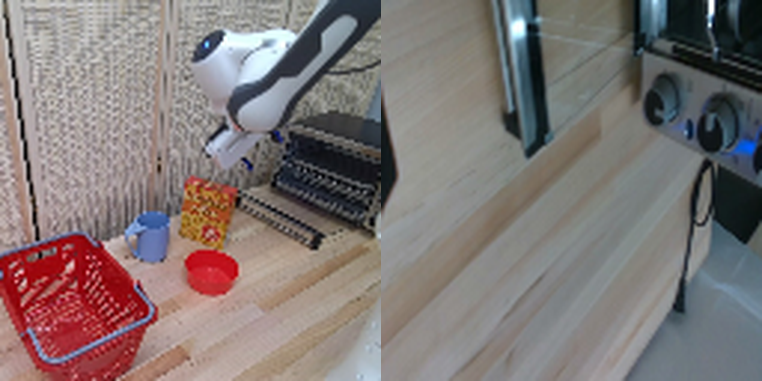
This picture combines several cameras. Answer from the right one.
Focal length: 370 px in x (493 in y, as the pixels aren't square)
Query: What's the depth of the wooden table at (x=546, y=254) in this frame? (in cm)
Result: 42.9
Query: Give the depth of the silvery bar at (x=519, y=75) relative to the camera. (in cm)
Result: 29.4
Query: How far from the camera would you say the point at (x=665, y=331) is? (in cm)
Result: 75.0
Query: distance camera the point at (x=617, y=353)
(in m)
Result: 0.623
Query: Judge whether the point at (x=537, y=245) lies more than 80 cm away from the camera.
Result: No
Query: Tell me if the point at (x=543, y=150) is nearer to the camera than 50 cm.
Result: Yes
